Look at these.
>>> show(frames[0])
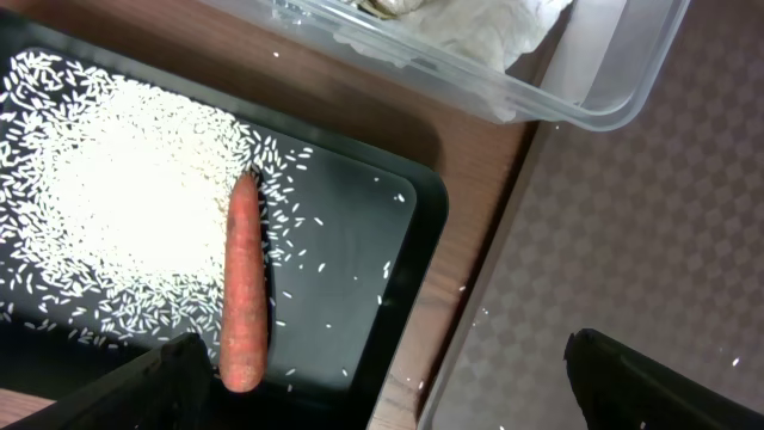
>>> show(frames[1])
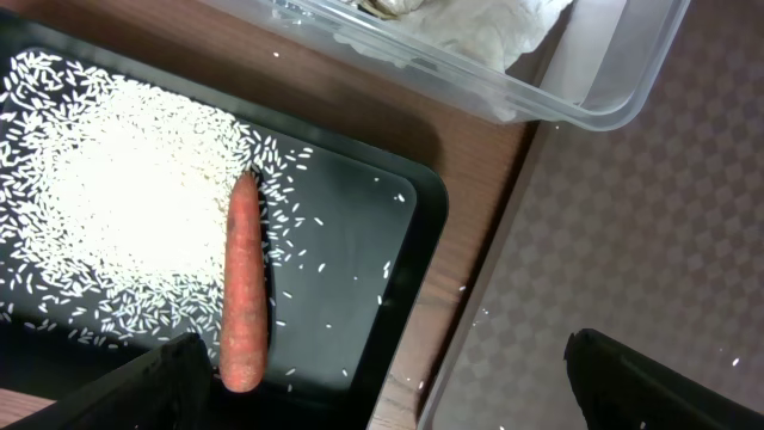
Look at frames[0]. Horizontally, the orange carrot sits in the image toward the left.
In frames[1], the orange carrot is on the left.
